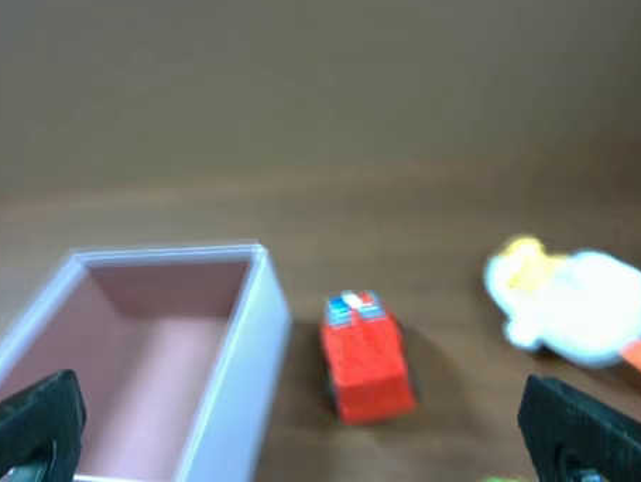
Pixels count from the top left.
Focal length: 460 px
Is the duck toy at [582, 304] positioned less than 200 mm from the arm's fingertips?
[A] No [B] Yes
[A] No
